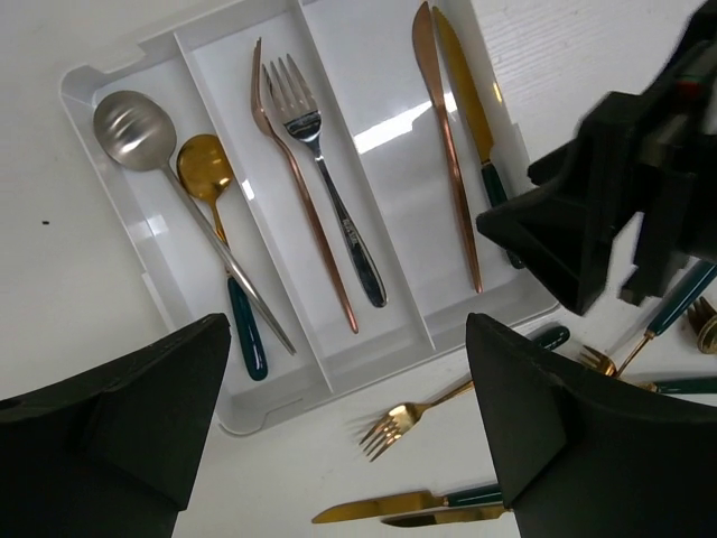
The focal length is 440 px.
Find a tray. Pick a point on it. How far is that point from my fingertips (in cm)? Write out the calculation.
Where the fingertips would meet: at (344, 323), depth ≈ 14.9 cm
Tray: at (352, 49), depth ≈ 30.7 cm
Forward = object depth - fingertip depth = 30.7 - 14.9 = 15.8 cm
Right of the fingertips ≈ -0.1 cm
Down from the fingertips ≈ -17.5 cm
Distance = √(forward² + right² + down²) = √(15.8² + (-0.1)² + (-17.5)²) = 23.6 cm
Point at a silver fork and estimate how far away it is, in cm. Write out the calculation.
Location: (299, 114)
Edges: (277, 63), (382, 306)
Size in pixels = √((382 - 277)² + (306 - 63)²) = 265 px
Real size ≈ 18.9 cm
Depth = focal length × real size / size in pixels = 440 × 18.9 / 265 = 31.4 cm
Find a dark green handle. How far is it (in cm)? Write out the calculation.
Location: (250, 341)
Edges: (235, 279), (260, 380)
Size in pixels = √((260 - 235)² + (380 - 279)²) = 104 px
Real size ≈ 7.9 cm
Depth = focal length × real size / size in pixels = 440 × 7.9 / 104 = 33.4 cm
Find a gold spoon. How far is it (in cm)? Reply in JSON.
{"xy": [205, 173], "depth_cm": 30.3}
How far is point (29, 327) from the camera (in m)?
0.32
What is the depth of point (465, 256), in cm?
33.8
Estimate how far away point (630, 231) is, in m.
0.35
